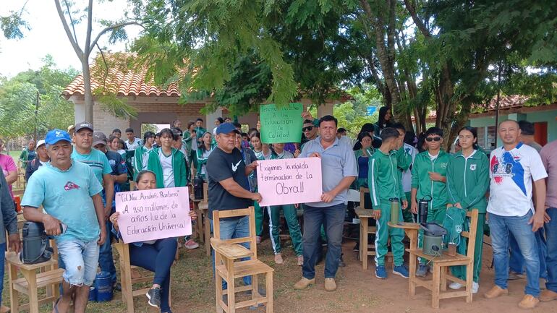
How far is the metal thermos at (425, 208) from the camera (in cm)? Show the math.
Edges: (425, 196), (421, 224)
Physical size across the line of sight: about 34.9 cm
Size in the image = sqrt((425 - 421)^2 + (224 - 196)^2) = 28 px
Focal length: about 400 px
Depth = focal length * physical size / size in the image = 400 * 34.9 / 28 = 498.6 cm
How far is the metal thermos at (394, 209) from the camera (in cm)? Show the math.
Edges: (395, 197), (395, 224)
Physical size across the line of sight: about 32.5 cm
Size in the image = 224 - 197 = 27 px
Depth = focal length * physical size / size in the image = 400 * 32.5 / 27 = 481.5 cm
